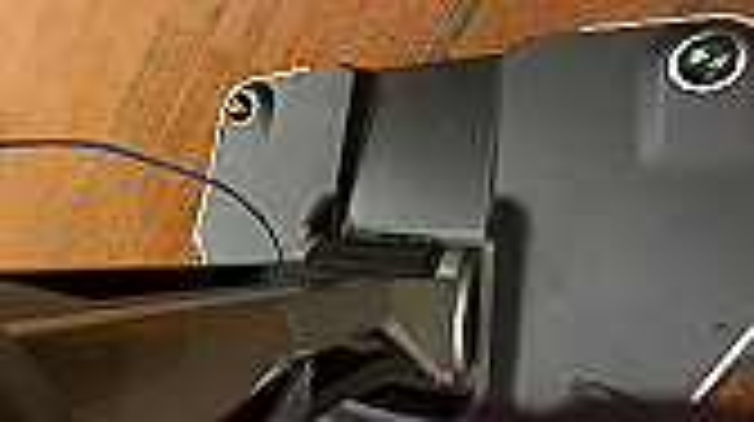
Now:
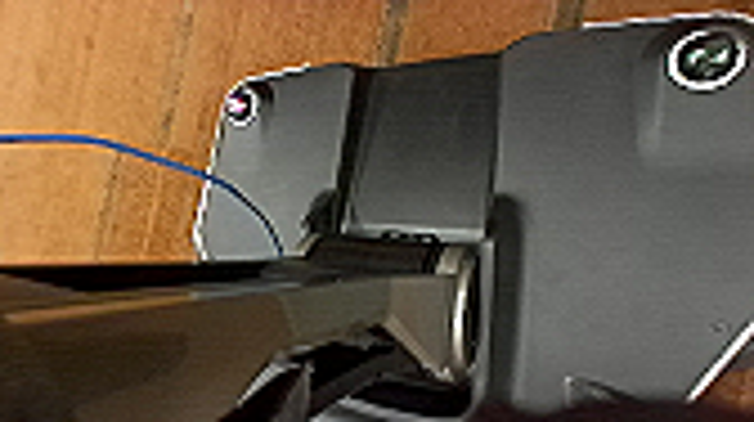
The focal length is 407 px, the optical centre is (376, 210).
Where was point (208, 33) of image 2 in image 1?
out of view
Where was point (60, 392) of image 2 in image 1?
on the gripper
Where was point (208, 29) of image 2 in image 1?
out of view
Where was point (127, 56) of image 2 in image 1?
out of view
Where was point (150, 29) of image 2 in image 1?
out of view
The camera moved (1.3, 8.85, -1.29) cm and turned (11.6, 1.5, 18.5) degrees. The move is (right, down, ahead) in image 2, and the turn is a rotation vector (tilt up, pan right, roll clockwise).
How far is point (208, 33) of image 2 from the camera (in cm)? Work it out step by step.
In image 1: out of view, so can't triangulate
Estimated depth ≈ 105.7 cm
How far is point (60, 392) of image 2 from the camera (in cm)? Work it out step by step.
In image 1: it moves with the camera, so can't triangulate
Estimated depth ≈ 11.3 cm
